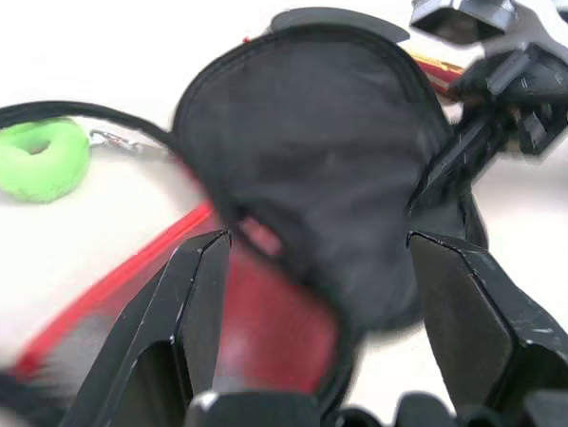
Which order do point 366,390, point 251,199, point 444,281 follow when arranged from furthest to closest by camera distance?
point 251,199 → point 366,390 → point 444,281

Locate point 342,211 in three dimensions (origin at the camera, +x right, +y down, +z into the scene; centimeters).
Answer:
(3.6, -0.1, 23.3)

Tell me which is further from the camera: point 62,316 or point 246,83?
point 246,83

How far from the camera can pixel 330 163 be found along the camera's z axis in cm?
25.6

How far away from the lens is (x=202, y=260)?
0.08 m

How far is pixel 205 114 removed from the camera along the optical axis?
0.906ft

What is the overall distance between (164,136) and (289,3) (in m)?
0.34

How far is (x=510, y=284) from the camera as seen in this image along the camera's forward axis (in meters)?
0.07

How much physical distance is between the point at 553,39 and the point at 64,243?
0.917 feet

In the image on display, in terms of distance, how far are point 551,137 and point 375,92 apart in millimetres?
133

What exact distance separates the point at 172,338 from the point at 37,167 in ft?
0.69

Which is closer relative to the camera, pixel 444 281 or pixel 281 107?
pixel 444 281

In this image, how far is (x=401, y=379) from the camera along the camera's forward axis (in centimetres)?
17.9

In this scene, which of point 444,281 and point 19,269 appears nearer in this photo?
point 444,281

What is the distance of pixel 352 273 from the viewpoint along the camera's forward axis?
210 millimetres

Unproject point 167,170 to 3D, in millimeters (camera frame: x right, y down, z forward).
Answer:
(-78, -29, 253)

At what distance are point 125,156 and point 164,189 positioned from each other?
4.4cm

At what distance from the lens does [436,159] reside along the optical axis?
226mm

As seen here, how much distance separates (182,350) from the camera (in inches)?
2.42

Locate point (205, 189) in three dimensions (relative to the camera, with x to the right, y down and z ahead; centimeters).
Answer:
(-5.0, -1.5, 24.0)

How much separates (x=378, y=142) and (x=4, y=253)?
0.791 feet

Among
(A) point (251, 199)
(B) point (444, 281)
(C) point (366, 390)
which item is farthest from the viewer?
(A) point (251, 199)

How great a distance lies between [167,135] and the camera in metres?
0.27
